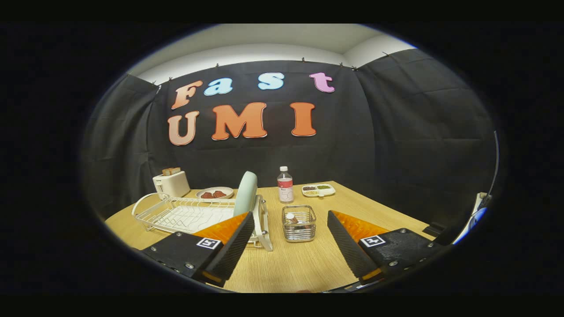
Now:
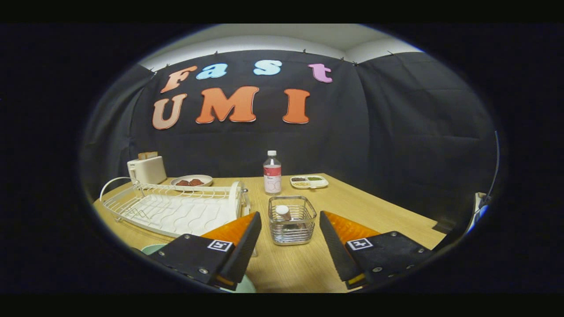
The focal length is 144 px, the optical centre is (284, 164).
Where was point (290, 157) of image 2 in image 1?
[301, 168]
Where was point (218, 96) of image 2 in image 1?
[229, 113]
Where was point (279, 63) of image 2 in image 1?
[281, 76]
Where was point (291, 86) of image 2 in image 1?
[296, 99]
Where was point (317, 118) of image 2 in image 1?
[323, 129]
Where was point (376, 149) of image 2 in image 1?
[381, 154]
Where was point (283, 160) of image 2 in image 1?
[294, 172]
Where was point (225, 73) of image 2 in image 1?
[232, 89]
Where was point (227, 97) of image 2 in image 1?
[238, 114]
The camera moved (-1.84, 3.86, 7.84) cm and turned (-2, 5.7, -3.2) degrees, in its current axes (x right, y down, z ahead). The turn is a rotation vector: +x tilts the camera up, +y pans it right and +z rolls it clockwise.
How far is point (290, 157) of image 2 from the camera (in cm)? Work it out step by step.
Match in image 1: (301, 168)
Lens distortion: small
Corrected for the turn = (301, 168) rotated by (2, -5.7, 3.2) degrees = (286, 163)
Shift in y = 163 − 157 = 6 px, too small to triangulate
Depth by eye ≈ 81.5 cm
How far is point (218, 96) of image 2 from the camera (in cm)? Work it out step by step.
Match in image 1: (229, 113)
Lens distortion: too large to triangulate
Depth by eye ≈ 66.5 cm
